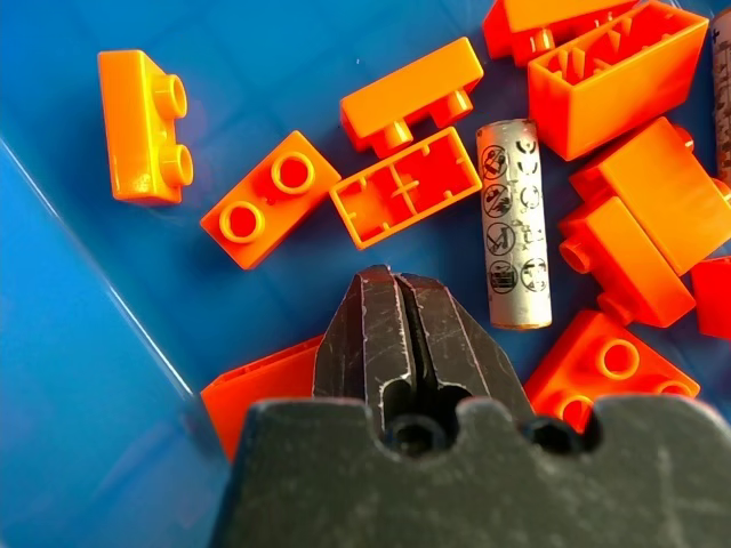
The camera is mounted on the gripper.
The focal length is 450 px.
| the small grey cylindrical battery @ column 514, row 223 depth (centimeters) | 10.1 |
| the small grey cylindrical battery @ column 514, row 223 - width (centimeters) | 1.3 |
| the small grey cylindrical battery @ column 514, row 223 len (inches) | 1.9 |
